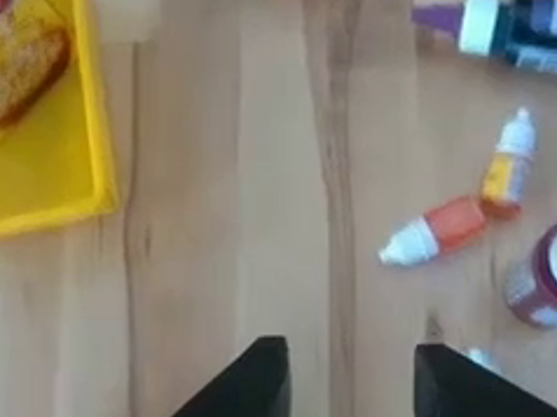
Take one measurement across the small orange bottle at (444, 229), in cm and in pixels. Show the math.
Physical span ≈ 5.0 cm
Edges: (380, 258), (482, 212)
Span in the image = √((482 − 380)² + (258 − 212)²) = 112 px
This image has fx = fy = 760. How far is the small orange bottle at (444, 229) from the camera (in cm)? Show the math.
Depth = focal length × physical span / span in the image = 760 × 5.0 / 112 = 33.9 cm
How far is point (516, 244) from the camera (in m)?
0.35
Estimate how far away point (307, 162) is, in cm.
37.0
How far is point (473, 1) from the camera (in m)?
0.34
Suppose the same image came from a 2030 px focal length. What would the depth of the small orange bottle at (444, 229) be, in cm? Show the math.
Depth = focal length × physical span / span in the image = 2030 × 5.0 / 112 = 90.6 cm
